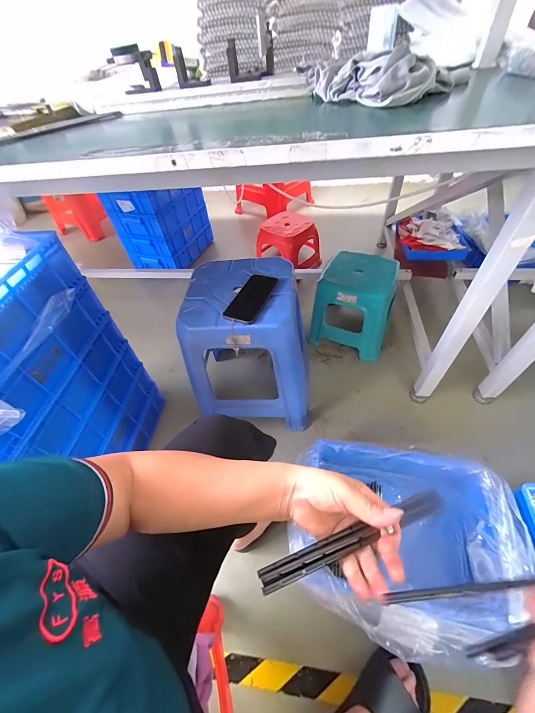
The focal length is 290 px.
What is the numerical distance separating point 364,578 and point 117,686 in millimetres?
221

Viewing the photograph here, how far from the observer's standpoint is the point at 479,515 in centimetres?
65.7

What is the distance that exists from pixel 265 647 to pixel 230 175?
931 millimetres

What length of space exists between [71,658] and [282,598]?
628 millimetres

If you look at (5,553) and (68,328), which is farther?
(68,328)

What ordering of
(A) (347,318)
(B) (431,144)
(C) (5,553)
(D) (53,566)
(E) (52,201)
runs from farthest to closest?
(E) (52,201), (A) (347,318), (B) (431,144), (D) (53,566), (C) (5,553)

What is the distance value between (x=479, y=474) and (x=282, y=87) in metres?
0.93

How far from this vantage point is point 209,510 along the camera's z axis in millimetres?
328

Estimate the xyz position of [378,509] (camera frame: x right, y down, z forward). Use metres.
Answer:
(0.115, 0.158, 0.294)

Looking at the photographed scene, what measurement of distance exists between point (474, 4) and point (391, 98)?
590mm

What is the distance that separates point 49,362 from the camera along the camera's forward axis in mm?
571

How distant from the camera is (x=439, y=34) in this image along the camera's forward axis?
681mm

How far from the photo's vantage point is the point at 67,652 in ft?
0.59

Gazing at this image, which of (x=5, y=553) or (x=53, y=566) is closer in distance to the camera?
(x=5, y=553)

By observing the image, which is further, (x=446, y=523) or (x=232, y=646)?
(x=446, y=523)

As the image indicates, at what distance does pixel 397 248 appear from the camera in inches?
47.98

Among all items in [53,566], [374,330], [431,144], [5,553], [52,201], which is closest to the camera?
[5,553]

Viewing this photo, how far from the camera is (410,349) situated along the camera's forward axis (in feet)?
3.24

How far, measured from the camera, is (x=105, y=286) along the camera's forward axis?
1292mm

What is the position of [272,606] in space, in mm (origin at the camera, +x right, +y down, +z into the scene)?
(11, 575, 656)

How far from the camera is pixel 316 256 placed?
4.531 ft

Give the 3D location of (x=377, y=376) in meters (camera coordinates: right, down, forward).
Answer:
(0.382, 0.069, 0.992)

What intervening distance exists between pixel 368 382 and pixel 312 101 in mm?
775
